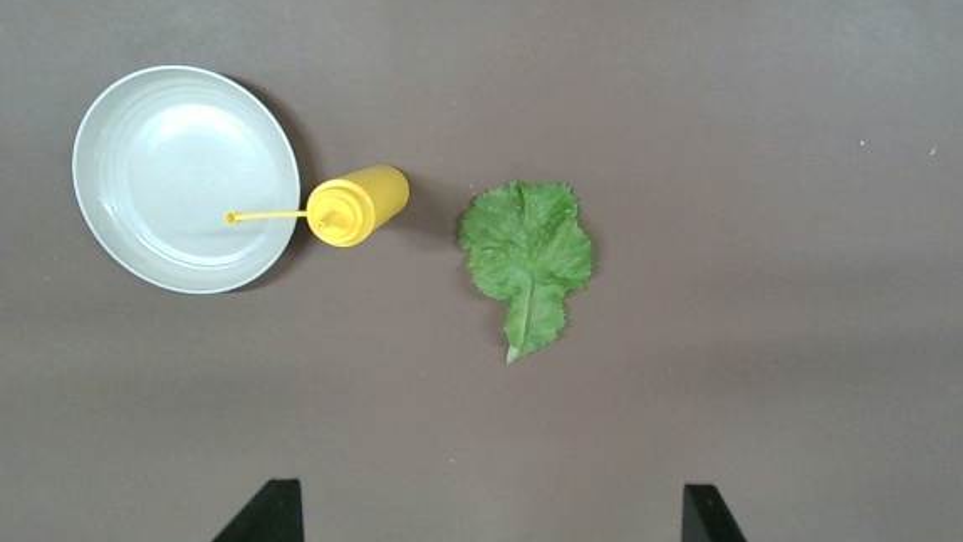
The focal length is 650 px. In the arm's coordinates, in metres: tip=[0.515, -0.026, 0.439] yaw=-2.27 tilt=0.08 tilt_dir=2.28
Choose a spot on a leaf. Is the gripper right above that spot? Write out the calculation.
Leaf: at (524, 242)
Going straight down, the gripper lands at: (529, 239)
Error right in the picture ≈ -0.004 m
Error up in the picture ≈ -0.002 m
Picture right, in the arm's axes = (cos(yaw), sin(yaw)) = (cos(-2.27), sin(-2.27)) = (-0.644, -0.765)
Picture up, in the arm's axes = (-sin(yaw), cos(yaw)) = (0.765, -0.644)
Move = error right * picture right + error up * picture up = -0.004 * (-0.644, -0.765) + (-0.002) * (0.765, -0.644) = (0.001, 0.004) m
New position = tip + move = (0.515, -0.026) + (0.001, 0.004) = (0.516, -0.022) m
Distance to move = sqrt(0.001^2 + 0.004^2) = 0.004 m
Lined up (within 0.02 m)? 0.004 < 0.02, so yes
